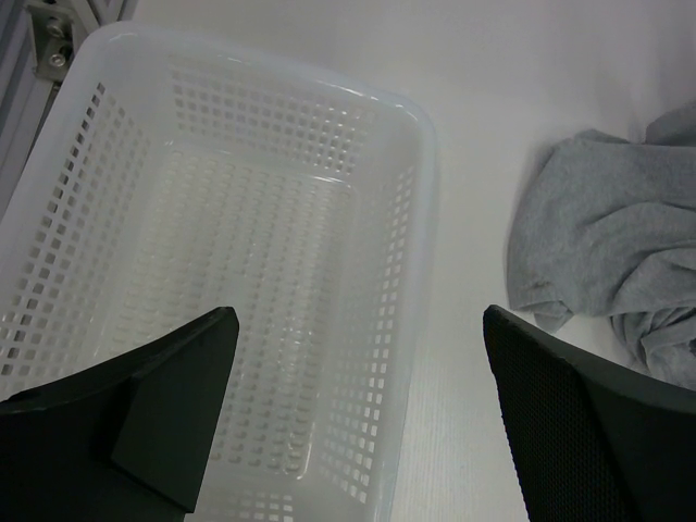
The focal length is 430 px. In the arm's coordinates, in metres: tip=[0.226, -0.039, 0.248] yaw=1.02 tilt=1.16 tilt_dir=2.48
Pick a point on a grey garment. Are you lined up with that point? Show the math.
Grey garment: pixel (603, 236)
Going straight down, the gripper lands at: (296, 356)
Error right in the image ≈ 0.312 m
Error up in the image ≈ 0.123 m
Image right, in the arm's axes = (cos(yaw), sin(yaw)) = (cos(1.02), sin(1.02)) = (0.523, 0.852)
Image up, in the arm's axes = (-sin(yaw), cos(yaw)) = (-0.852, 0.523)
Move = error right * image right + error up * image up = 0.312 * (0.523, 0.852) + 0.123 * (-0.852, 0.523) = (0.058, 0.330) m
Goal = tip + move = (0.226, -0.039) + (0.058, 0.330) = (0.284, 0.291) m
Distance to move = sqrt(0.058^2 + 0.330^2) = 0.335 m
Lined up (within 0.02 m)? 0.335 >= 0.02, so no
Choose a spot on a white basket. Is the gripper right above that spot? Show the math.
White basket: pixel (203, 173)
Going straight down, the gripper lands at: (296, 356)
Error right in the image ≈ -0.091 m
Error up in the image ≈ 0.164 m
Image right, in the arm's axes = (cos(yaw), sin(yaw)) = (cos(1.02), sin(1.02)) = (0.523, 0.852)
Image up, in the arm's axes = (-sin(yaw), cos(yaw)) = (-0.852, 0.523)
Move = error right * image right + error up * image up = -0.091 * (0.523, 0.852) + 0.164 * (-0.852, 0.523) = (-0.187, 0.008) m
Goal = tip + move = (0.226, -0.039) + (-0.187, 0.008) = (0.039, -0.031) m
Distance to move = sqrt((-0.187)^2 + 0.008^2) = 0.187 m
Lined up (within 0.02 m)? 0.187 >= 0.02, so no
